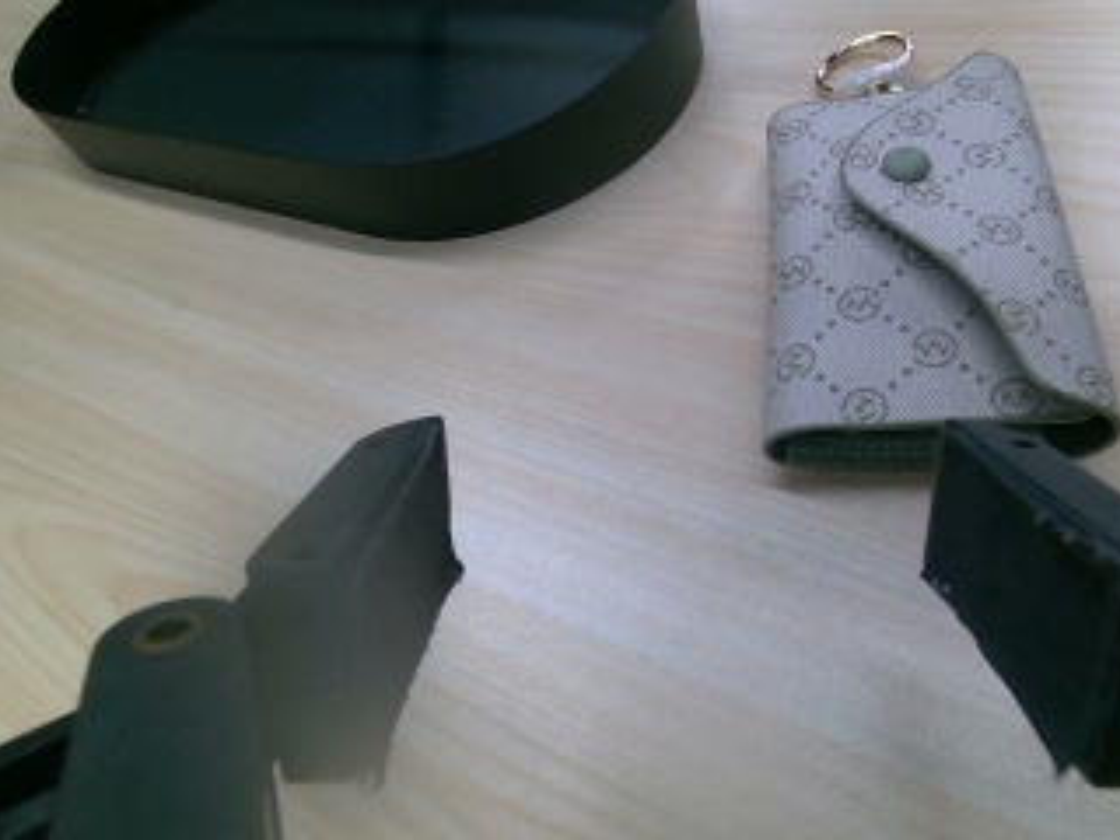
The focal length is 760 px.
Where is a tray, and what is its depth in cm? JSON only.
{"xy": [383, 117], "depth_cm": 27.3}
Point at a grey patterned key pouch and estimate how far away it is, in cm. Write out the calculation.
Location: (929, 306)
Edges: (770, 277), (1073, 250)
Size in the image = √((1073 - 770)² + (277 - 250)²) = 304 px
Real size ≈ 6.1 cm
Distance from the camera = focal length × real size / size in the image = 760 × 6.1 / 304 = 15.2 cm
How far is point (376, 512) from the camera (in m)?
0.08
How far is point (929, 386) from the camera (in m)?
0.14
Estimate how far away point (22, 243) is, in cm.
28.5
